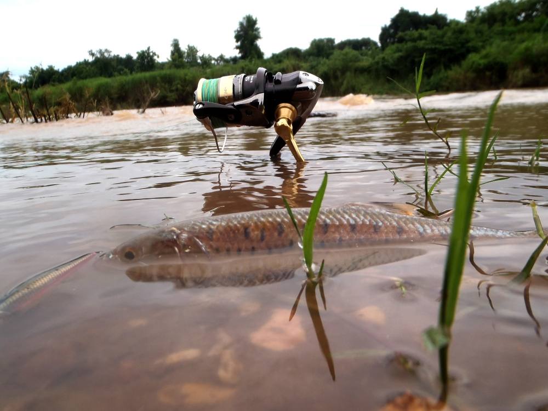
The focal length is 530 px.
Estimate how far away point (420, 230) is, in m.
0.445
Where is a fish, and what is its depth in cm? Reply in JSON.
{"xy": [287, 237], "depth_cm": 44.1}
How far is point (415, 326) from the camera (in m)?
0.313
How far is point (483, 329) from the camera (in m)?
0.308
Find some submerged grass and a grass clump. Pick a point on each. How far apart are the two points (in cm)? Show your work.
Submerged grass: pixel (458, 247), depth ≈ 23.5 cm
Grass clump: pixel (309, 229), depth ≈ 33.2 cm
Offset across the image ≈ 6.0 cm
Depth offset = 33.2 - 23.5 = 9.7 cm
Total distance = sqrt(offset across the image^2 + depth offset^2) = sqrt(6.0^2 + 9.7^2) = 11.4 cm
